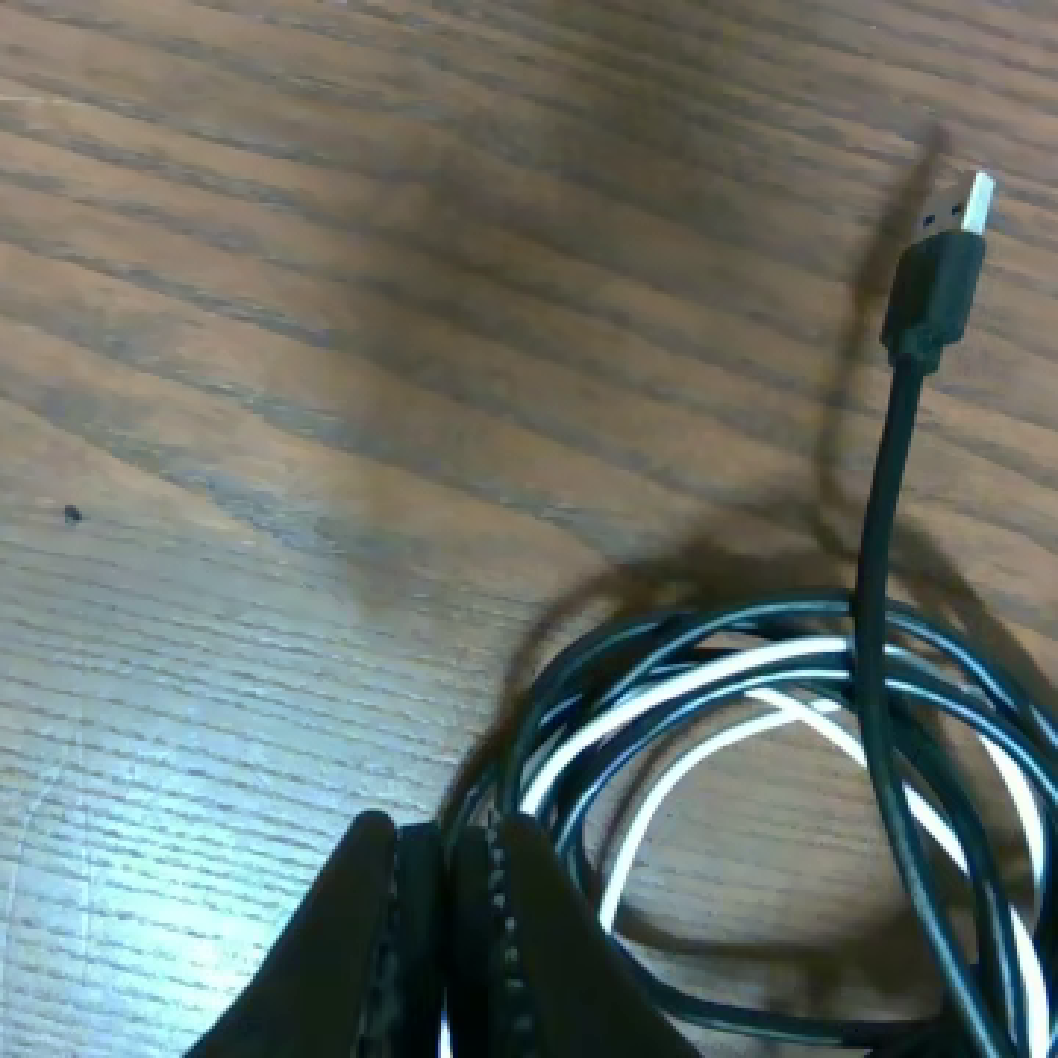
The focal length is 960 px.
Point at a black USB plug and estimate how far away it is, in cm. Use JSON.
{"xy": [941, 263], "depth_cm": 15.8}
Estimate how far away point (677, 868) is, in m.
0.185
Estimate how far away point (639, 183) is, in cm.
17.7
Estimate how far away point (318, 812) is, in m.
0.181
